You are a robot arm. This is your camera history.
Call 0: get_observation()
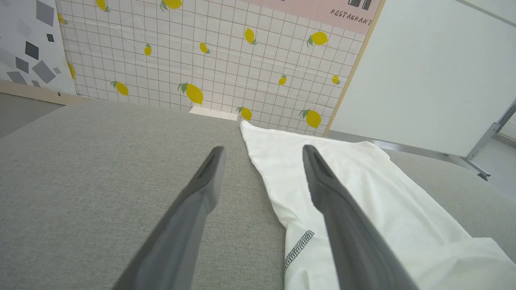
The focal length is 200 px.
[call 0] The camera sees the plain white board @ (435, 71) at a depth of 102.1 cm.
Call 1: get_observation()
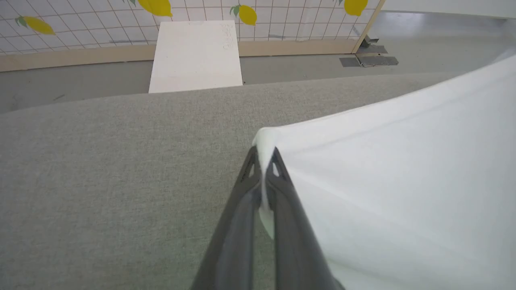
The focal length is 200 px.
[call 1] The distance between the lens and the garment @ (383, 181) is 15.7 cm.
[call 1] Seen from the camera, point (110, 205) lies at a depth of 13.3 cm.
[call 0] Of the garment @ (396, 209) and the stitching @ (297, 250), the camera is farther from the garment.
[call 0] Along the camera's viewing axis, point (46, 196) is 21.1 cm out.
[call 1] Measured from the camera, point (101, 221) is 12.8 cm away.
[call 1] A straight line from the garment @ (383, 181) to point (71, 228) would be 23.0 cm long.
